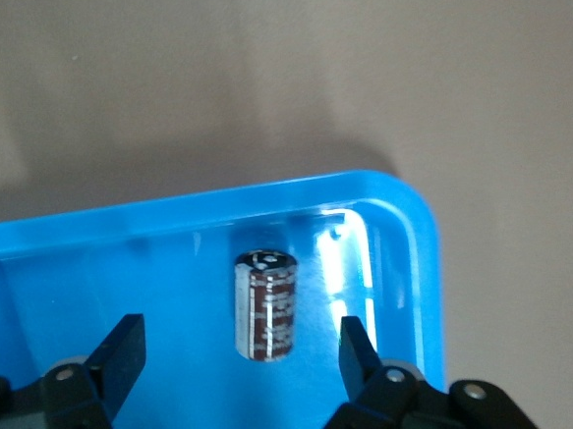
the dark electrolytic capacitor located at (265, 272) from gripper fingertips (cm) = 3
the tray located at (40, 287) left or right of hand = left
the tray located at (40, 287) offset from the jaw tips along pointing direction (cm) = 4
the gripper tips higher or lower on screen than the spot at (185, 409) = higher
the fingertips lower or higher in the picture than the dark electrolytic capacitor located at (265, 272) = lower
